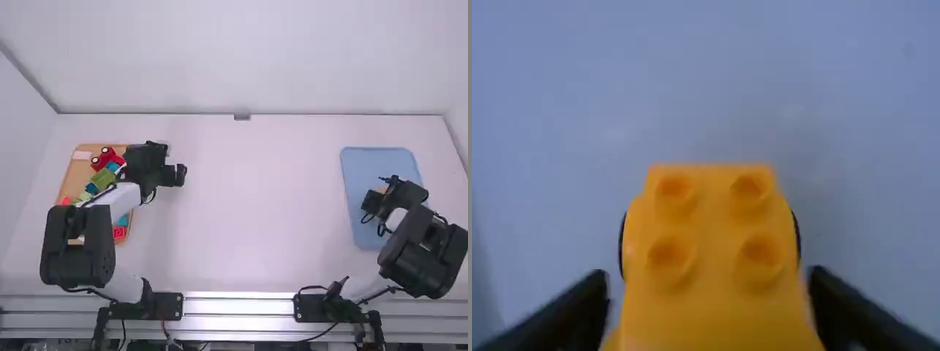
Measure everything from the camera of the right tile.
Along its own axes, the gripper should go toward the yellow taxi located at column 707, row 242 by zero millimetres to the left and twenty-six millimetres up.
